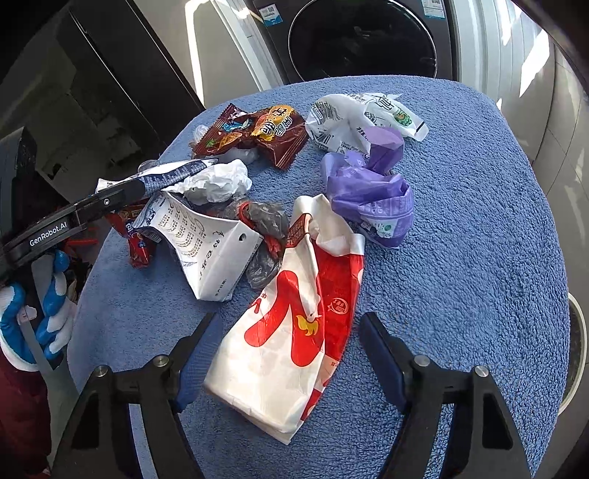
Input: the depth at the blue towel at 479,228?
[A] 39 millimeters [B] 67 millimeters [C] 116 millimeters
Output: [C]
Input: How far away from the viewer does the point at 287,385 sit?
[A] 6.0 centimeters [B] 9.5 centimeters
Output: [B]
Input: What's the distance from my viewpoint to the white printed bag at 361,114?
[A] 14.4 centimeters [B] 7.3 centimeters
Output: [A]
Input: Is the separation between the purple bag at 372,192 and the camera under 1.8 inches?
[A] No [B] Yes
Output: [A]
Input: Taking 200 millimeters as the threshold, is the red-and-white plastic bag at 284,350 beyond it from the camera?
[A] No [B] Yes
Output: [A]
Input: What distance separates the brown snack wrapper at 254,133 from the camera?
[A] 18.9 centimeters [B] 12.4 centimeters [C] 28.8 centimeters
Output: [A]
